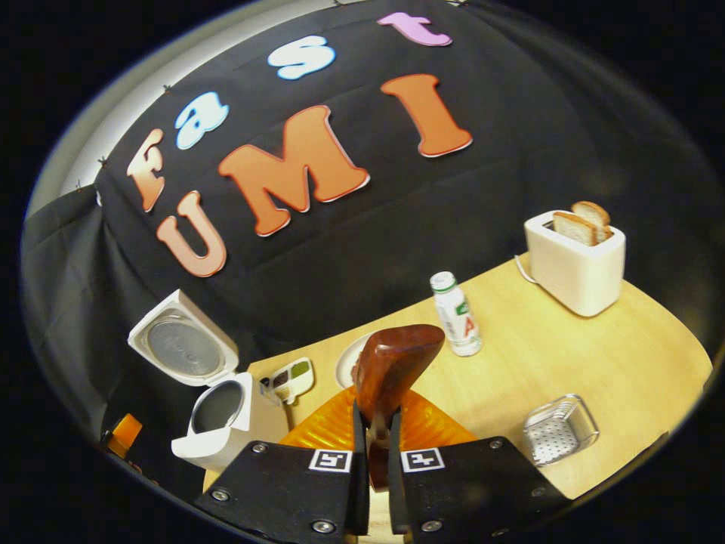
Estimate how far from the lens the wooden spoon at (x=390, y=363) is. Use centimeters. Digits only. 8
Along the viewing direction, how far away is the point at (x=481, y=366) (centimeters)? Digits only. 38
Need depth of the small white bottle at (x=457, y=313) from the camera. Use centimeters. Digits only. 37
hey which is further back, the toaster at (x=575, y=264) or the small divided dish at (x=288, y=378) small divided dish
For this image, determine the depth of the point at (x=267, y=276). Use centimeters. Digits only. 73
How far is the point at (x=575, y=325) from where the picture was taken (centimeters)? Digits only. 31
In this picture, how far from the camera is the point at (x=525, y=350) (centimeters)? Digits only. 35
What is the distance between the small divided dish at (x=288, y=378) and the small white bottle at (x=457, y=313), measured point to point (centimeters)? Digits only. 50
